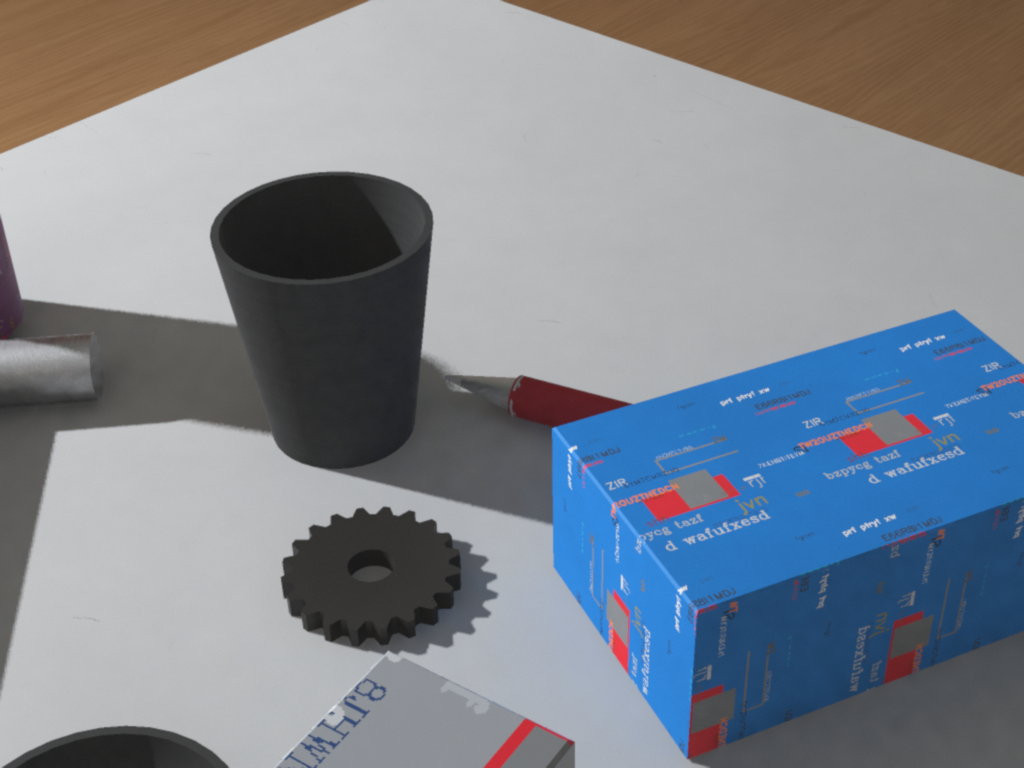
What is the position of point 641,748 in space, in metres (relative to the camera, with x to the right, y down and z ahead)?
(0.039, 0.111, 0.469)

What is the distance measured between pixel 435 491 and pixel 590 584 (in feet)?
0.291

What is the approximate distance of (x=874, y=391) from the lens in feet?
1.670

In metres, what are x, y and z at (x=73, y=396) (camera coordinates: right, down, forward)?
(-0.173, 0.005, 0.608)

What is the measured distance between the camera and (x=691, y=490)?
0.470 m

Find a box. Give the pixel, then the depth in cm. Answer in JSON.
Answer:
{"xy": [800, 526], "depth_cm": 45.6}

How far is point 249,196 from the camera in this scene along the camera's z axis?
56.9 centimetres

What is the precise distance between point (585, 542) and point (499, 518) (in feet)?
0.214

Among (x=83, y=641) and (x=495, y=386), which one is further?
(x=495, y=386)

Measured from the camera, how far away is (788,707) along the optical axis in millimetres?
472

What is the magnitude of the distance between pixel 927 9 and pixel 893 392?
2.601 metres

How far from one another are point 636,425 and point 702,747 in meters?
0.103

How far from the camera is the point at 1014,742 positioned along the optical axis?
1.535 feet

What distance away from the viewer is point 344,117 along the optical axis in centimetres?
81.9

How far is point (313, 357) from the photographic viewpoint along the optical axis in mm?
542

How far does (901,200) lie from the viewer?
0.735 metres

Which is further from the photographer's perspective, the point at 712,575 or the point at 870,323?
the point at 870,323

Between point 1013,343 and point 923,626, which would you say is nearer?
point 923,626
